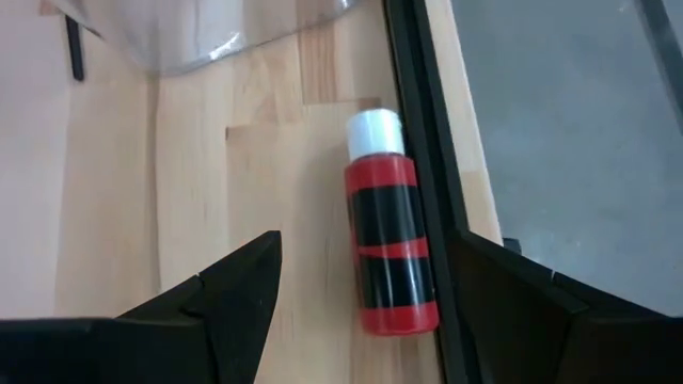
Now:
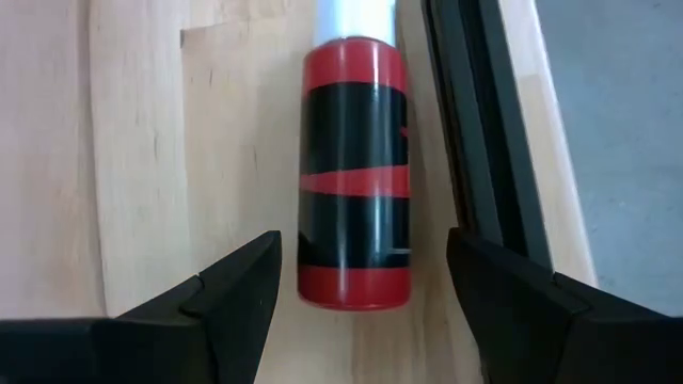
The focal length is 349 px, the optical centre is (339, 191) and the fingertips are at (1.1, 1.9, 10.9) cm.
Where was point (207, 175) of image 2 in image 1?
[245, 235]
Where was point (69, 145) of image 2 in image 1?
[138, 208]
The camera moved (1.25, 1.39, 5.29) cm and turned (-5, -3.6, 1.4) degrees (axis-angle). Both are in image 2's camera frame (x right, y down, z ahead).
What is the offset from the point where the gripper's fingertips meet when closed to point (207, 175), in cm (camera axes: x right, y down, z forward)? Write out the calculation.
Match in image 1: (245, 235)
Lens distortion: small
With the camera's turn undone = (245, 235) rotated by (5, 3.6, -1.4) degrees = (269, 206)
Disparity in x = 269 − 207 = 62 px
Pixels from centre = 269 − 339 = -70 px
Depth = (focal length × move right − pixels from centre × move ahead) ÷ disparity = (349 × 1.25 − (-70) × 5.29) ÷ 62 = (436.25 − (-370.3)) ÷ 62 = 806.55 ÷ 62 = 13.0 cm
Right of the camera = (x − centre x) × depth ÷ focal length = (207 − 339) × 13.0 ÷ 349 = -4.9 cm
Down from the camera = (y − centre y) × depth ÷ focal length = (175 − 191) × 13.0 ÷ 349 = -0.6 cm
Offset = (right, down, depth) − fingertips = (-4.9, -0.6, 13.0) − (1.1, 1.9, 10.9) = (-6.0, -2.5, 2.1) cm
Between the fingers? no
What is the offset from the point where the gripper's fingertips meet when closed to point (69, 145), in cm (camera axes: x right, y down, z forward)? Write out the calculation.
Match in image 1: (138, 208)
Lens distortion: small
With the camera's turn undone = (138, 208) rotated by (5, 3.6, -1.4) degrees = (166, 182)
Disparity in x = 166 − 69 = 97 px
Pixels from centre = 166 − 339 = -173 px
Depth = (focal length × move right − pixels from centre × move ahead) ÷ disparity = (349 × 1.25 − (-173) × 5.29) ÷ 97 = (436.25 − (-915.17)) ÷ 97 = 1351.42 ÷ 97 = 13.9 cm
Right of the camera ≈ -10.9 cm
Down from the camera ≈ -1.9 cm
Offset = (right, down, depth) − fingertips = (-10.9, -1.9, 13.9) − (1.1, 1.9, 10.9) = (-12.0, -3.8, 3.0) cm
Between the fingers? no
